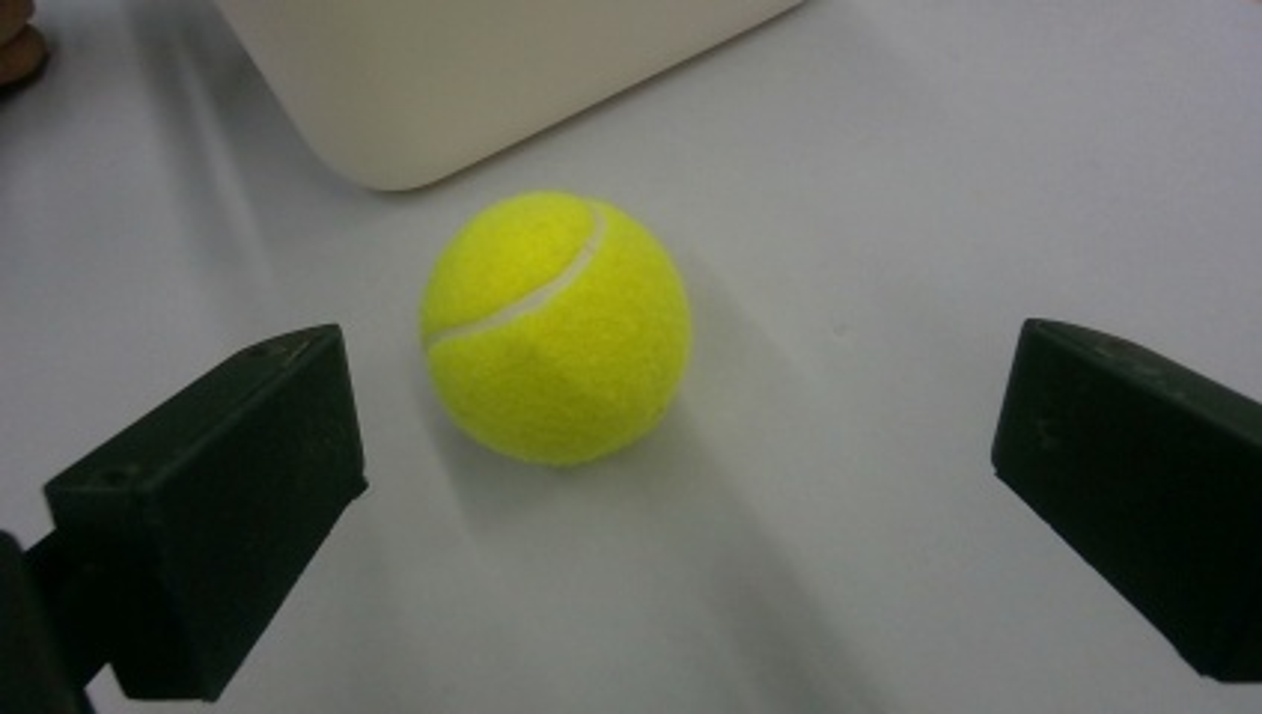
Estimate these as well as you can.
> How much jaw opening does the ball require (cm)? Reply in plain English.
Approximately 6.3 centimeters.
